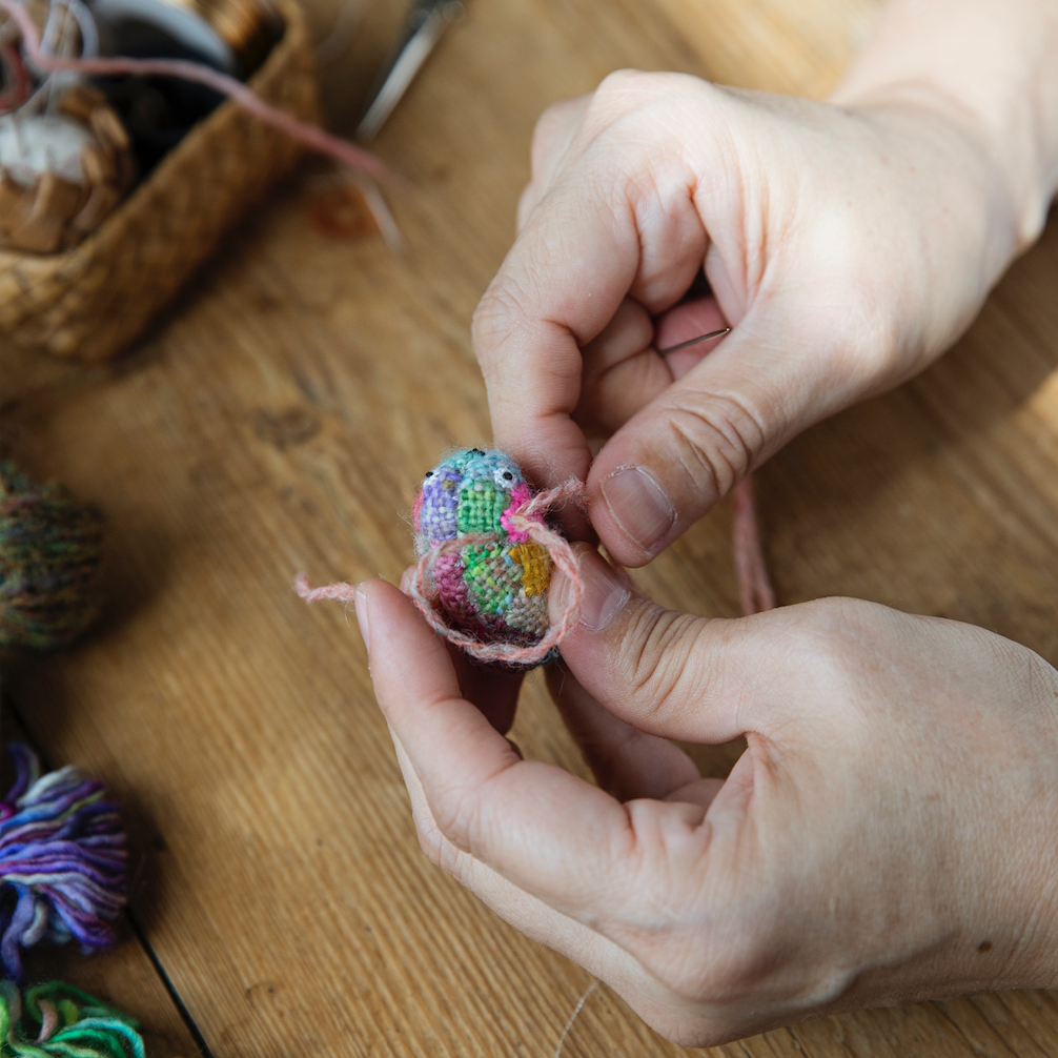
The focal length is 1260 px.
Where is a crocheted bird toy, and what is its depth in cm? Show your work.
Location: (487, 561)
Edges: (443, 460), (531, 667)
Size in the image = √((531 - 443)² + (667 - 460)²) = 225 px
Physical size ≈ 3.8 cm
Depth = focal length × physical size / size in the image = 1260 × 3.8 / 225 = 21.3 cm
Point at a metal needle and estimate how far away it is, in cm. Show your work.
Location: (693, 341)
Edges: (658, 353), (730, 328)
Size in the image = √((730 - 658)² + (353 - 328)²) = 76 px
Physical size ≈ 1.5 cm
Depth = focal length × physical size / size in the image = 1260 × 1.5 / 76 = 24.9 cm
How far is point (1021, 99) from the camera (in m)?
0.266
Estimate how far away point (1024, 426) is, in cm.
27.8
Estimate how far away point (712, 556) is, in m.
0.269
